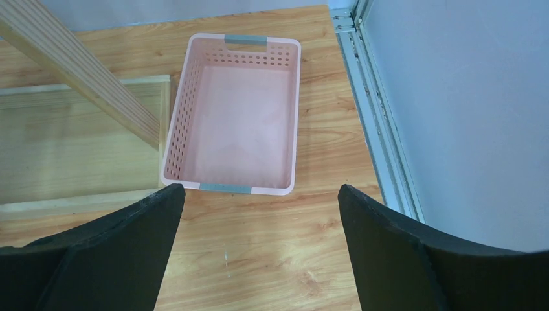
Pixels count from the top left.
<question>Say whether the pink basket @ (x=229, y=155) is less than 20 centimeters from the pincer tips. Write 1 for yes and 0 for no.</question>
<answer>0</answer>
